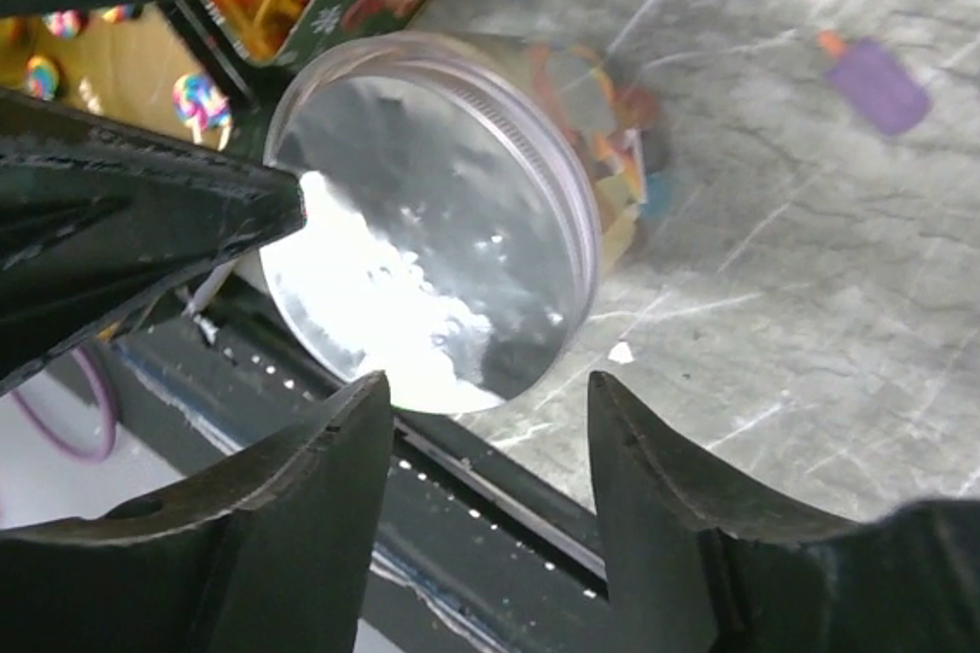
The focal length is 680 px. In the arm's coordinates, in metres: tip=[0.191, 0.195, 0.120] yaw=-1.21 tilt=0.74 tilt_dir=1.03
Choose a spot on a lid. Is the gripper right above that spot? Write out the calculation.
Lid: at (438, 268)
Where the gripper would land: (505, 374)
Gap right in the image ~ -0.015 m
Gap up in the image ~ 0.024 m
Image right, in the arm's axes = (cos(yaw), sin(yaw)) = (cos(-1.21), sin(-1.21)) = (0.353, -0.936)
Image up, in the arm's axes = (-sin(yaw), cos(yaw)) = (0.936, 0.353)
Move = gap right * image right + gap up * image up = -0.015 * (0.353, -0.936) + 0.024 * (0.936, 0.353) = (0.017, 0.023) m
Goal = tip + move = (0.191, 0.195) + (0.017, 0.023) = (0.208, 0.218) m
Distance to move = sqrt(0.017**2 + 0.023**2) = 0.029 m
Lined up (within 0.02 m)? 0.029 >= 0.02, so no
